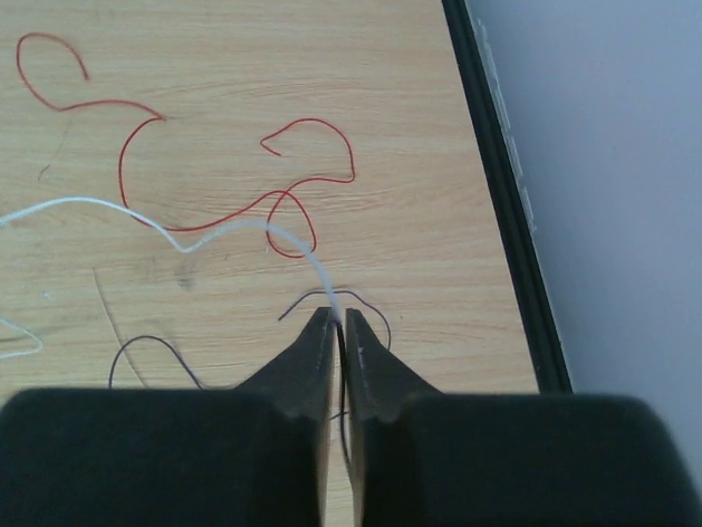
Relative to the camera, the surface at (x=189, y=267) sits at a depth of 36.2 centimetres.
Relative to the camera, the surface at (x=77, y=92) sits at a depth of 38.0 centimetres.
Relative to the camera, the surface at (x=636, y=245) sits at a depth of 37.9 centimetres.
From the camera's viewpoint, the farther of the surface at (x=660, y=357) and the surface at (x=548, y=12) is the surface at (x=548, y=12).
The vector from the surface at (x=663, y=64) to the surface at (x=660, y=357) has a length of 23.9 centimetres.
A string stretched from the surface at (x=242, y=132) to the surface at (x=548, y=12) would measure 33.8 centimetres.
